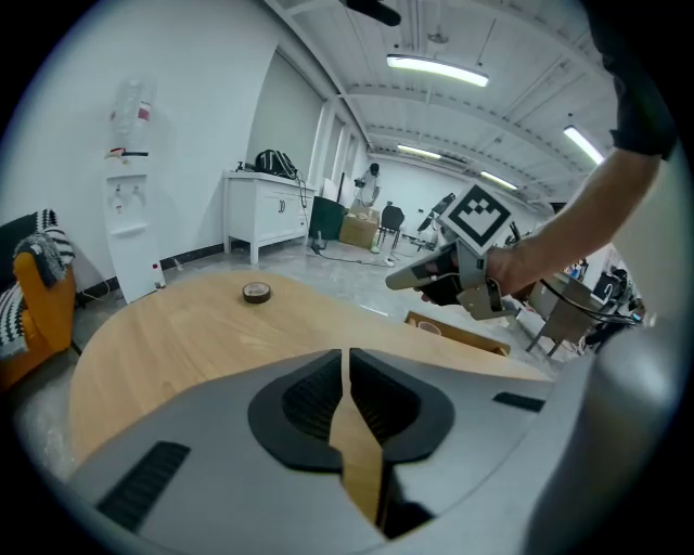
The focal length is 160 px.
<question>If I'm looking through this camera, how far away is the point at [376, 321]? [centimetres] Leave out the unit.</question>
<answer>33</answer>
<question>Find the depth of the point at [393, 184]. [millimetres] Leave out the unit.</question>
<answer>4713</answer>
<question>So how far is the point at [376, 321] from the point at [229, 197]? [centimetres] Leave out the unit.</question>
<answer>164</answer>
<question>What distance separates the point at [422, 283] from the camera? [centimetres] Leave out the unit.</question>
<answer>21</answer>
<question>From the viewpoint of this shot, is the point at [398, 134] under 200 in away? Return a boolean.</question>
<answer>True</answer>
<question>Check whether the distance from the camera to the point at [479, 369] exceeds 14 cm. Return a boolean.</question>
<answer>True</answer>
